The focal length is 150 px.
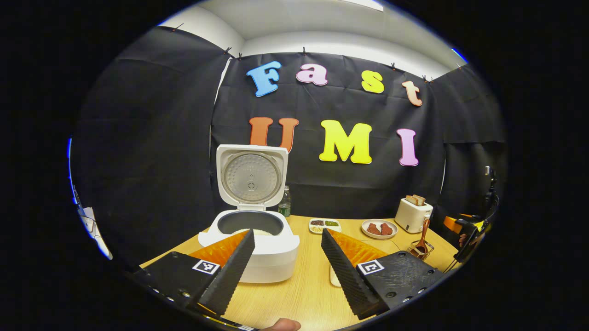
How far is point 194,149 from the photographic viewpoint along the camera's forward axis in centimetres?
71.1

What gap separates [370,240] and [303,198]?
0.478 metres

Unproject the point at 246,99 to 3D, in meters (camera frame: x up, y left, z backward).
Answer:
(0.511, 0.315, -0.849)

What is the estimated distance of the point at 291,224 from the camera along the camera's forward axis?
66.2cm

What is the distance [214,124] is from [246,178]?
0.624m

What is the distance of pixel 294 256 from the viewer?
264 millimetres

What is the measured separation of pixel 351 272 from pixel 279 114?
35.80 inches

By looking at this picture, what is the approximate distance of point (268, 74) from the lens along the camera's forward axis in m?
0.821

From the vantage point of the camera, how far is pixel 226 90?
2.689 feet

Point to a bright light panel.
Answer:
[366,3]

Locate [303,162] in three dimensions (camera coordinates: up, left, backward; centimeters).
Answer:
(3.2, -5.7, -84.7)

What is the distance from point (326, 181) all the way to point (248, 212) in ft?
1.687

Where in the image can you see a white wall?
[349,46]

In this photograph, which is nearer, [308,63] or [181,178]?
[181,178]

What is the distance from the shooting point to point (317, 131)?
2.721 feet

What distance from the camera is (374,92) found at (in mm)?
753

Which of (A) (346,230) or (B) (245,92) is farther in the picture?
(B) (245,92)

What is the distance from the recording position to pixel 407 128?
28.79 inches
